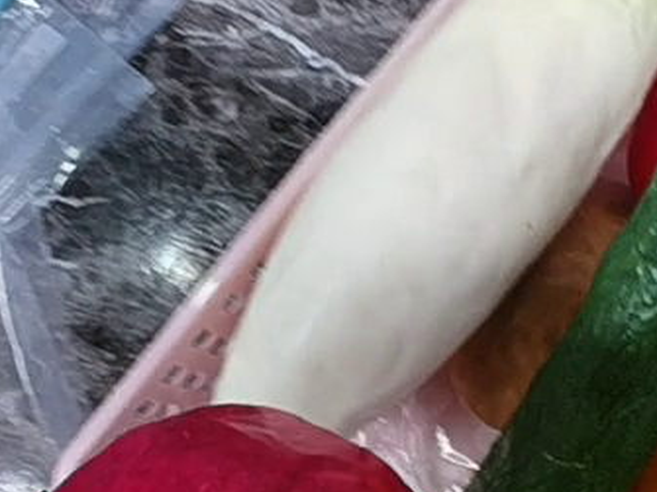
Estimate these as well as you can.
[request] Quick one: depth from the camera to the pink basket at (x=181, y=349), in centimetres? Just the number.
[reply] 20.2
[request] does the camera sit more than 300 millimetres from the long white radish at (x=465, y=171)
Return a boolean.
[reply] false
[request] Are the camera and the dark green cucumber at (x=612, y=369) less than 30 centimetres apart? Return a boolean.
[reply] true
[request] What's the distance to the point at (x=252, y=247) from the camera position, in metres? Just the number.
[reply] 0.201
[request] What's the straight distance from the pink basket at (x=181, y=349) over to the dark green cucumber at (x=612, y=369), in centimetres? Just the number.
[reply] 12.5
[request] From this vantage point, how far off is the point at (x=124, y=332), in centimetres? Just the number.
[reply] 29.1
